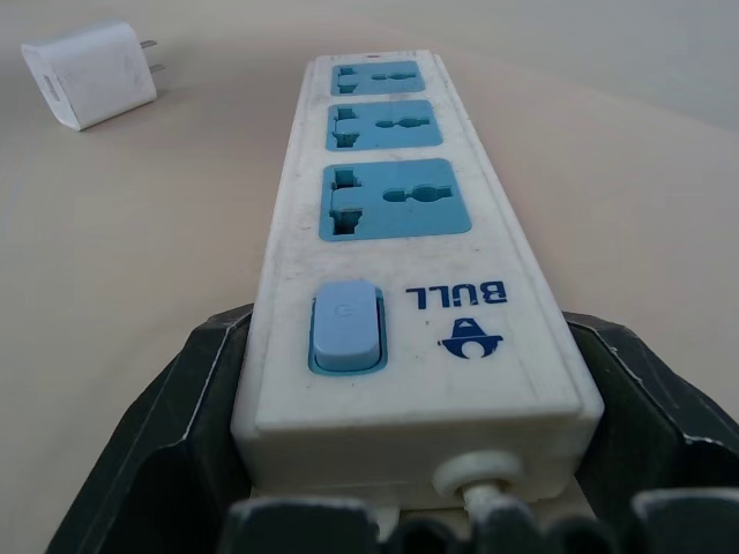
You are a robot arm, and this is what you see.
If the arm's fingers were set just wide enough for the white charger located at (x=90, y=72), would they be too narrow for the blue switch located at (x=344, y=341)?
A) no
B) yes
A
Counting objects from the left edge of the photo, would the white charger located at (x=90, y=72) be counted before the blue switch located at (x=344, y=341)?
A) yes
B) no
A
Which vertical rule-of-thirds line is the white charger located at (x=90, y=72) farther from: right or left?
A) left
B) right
B
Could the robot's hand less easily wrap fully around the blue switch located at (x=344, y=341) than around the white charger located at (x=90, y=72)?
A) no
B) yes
A
